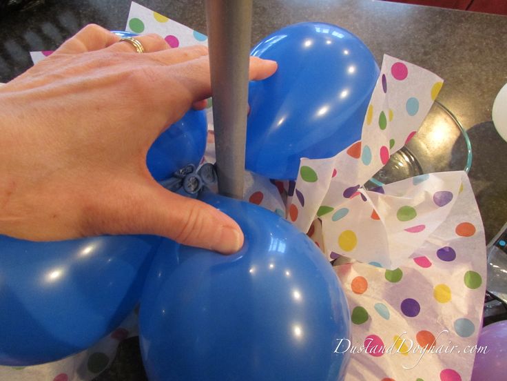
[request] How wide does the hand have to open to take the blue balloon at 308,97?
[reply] 11.5 cm
